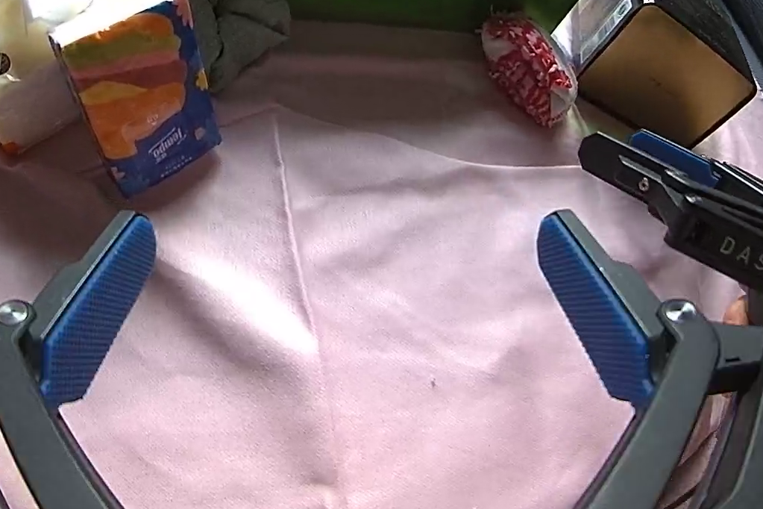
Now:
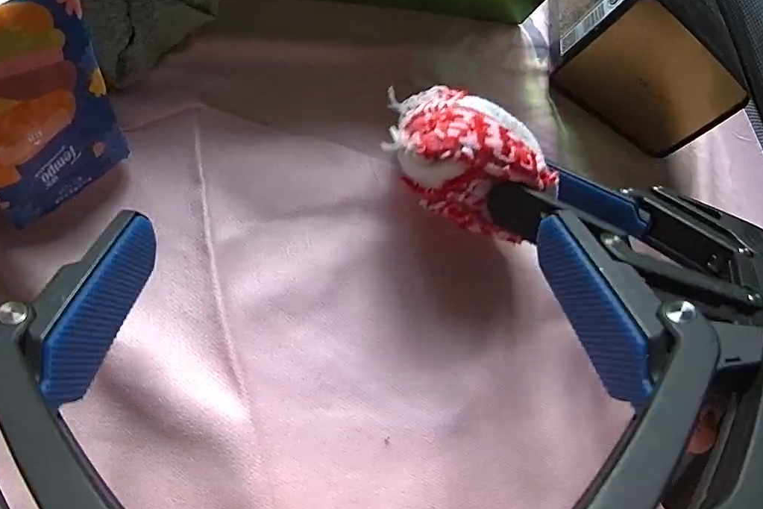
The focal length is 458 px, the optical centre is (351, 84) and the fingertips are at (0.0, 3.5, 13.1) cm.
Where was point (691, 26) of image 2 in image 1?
[693, 28]
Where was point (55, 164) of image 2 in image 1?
[165, 143]
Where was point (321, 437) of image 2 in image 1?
[376, 376]
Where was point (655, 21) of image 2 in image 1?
[660, 26]
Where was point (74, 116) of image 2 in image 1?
[183, 104]
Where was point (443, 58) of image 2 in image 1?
[479, 69]
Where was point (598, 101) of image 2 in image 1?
[617, 103]
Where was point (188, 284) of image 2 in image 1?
[269, 242]
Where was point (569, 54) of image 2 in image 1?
[587, 62]
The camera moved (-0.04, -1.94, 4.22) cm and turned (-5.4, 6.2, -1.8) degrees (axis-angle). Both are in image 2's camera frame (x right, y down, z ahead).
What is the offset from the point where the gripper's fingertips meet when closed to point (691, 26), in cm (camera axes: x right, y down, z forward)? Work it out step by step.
In image 1: (693, 28)
Lens distortion: too large to triangulate
Estimated depth: about 20.2 cm
Right of the camera: about 18.9 cm
Down from the camera: about -3.2 cm
Offset = (right, down, depth) - fingertips = (18.9, -3.2, 20.2) - (0.0, 3.5, 13.1) = (18.9, -6.7, 7.1) cm
Between the fingers? no
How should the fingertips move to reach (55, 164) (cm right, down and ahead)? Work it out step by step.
In image 1: (165, 143)
Lens distortion: too large to triangulate
Estimated depth: about 11.6 cm
Right of the camera: about -9.0 cm
Down from the camera: about 2.4 cm
Offset = (right, down, depth) - fingertips = (-9.0, 2.4, 11.6) - (0.0, 3.5, 13.1) = (-9.0, -1.1, -1.5) cm
Between the fingers? no
